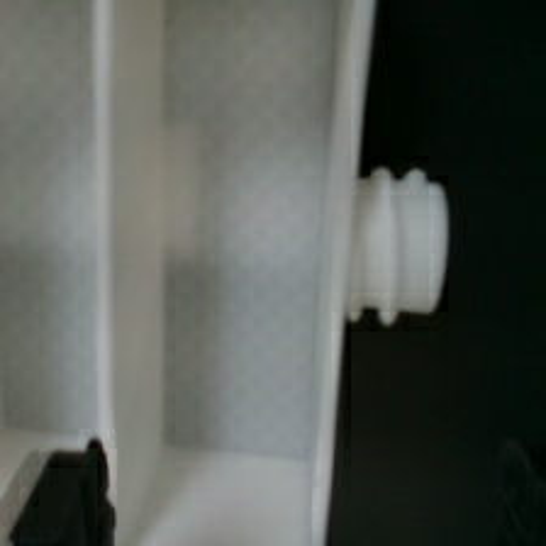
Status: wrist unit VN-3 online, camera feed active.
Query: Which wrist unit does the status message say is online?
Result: The status message says wrist unit VN-3 is online.
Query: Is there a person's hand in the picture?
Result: No, there is no person's hand in the picture.
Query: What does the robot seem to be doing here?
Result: It seems to be moving its open gripper near a white compartmented object, perhaps to reach the ribbed part sticking out of it.
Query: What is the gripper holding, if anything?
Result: Nothing that can be seen
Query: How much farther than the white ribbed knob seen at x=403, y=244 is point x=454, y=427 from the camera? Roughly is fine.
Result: Around 5 cm deeper.
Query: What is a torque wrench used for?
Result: A torque wrench is used to tighten a bolt or nut to a set torque.
